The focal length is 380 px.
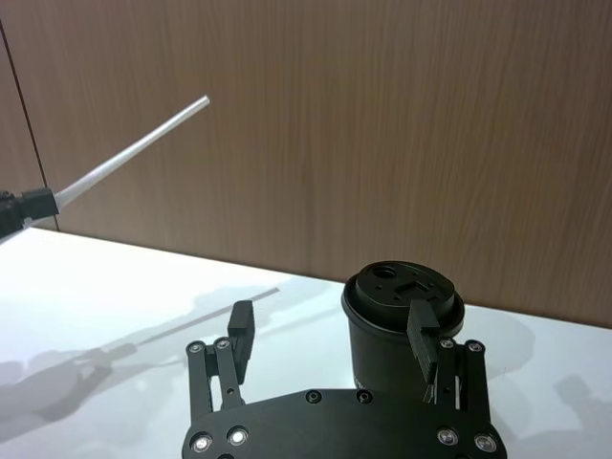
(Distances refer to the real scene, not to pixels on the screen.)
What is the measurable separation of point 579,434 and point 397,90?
0.338 m

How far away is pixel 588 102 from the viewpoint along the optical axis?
33.3 centimetres

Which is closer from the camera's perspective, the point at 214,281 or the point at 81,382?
the point at 81,382

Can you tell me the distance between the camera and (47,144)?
561mm

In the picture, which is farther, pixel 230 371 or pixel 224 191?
pixel 224 191

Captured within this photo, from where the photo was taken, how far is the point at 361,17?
36.5 cm

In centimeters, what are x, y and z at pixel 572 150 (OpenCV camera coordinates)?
(25.0, -7.5, 35.2)

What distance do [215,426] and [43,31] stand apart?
58.2cm

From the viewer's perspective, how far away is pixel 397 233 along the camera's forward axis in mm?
443

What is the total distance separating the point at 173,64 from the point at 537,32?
383mm

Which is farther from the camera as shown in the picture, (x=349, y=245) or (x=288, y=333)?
(x=349, y=245)

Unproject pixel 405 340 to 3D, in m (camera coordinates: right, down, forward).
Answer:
(0.060, 0.068, 0.231)

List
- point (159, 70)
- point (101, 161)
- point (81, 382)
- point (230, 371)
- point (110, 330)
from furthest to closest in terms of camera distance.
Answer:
point (101, 161), point (159, 70), point (110, 330), point (81, 382), point (230, 371)

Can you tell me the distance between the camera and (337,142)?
423mm

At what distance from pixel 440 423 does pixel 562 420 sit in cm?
27.7

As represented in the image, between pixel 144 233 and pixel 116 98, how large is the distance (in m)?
0.196

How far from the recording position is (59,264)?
1.746 feet

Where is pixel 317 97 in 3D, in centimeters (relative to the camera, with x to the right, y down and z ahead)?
(1.1, -14.5, 40.9)

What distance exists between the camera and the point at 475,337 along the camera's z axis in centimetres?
39.4

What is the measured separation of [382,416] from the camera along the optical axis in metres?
0.111

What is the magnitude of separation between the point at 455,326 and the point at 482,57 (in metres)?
0.257

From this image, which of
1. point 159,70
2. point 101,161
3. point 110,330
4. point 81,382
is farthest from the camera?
point 101,161

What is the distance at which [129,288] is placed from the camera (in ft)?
1.554
